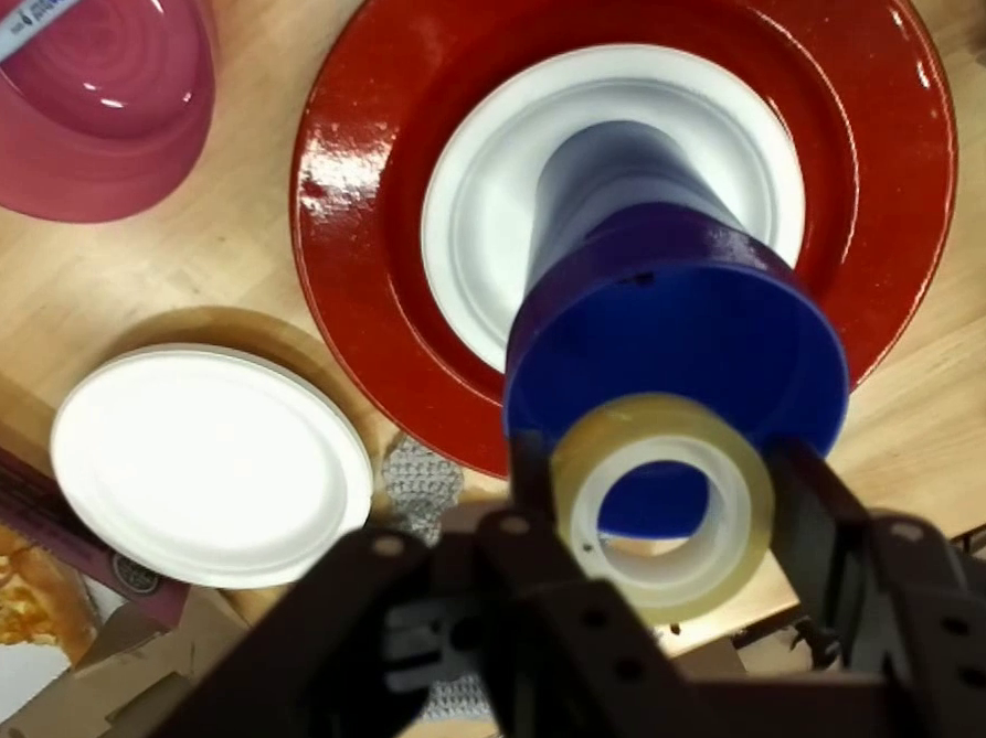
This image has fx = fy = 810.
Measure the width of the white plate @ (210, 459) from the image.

15.2 centimetres wide.

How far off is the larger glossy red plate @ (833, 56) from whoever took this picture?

It's 28.5 centimetres away.

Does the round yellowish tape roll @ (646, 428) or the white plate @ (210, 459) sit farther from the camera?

The more distant is the white plate.

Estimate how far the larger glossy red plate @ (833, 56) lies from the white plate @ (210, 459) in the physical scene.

That's roughly 33.0 centimetres.

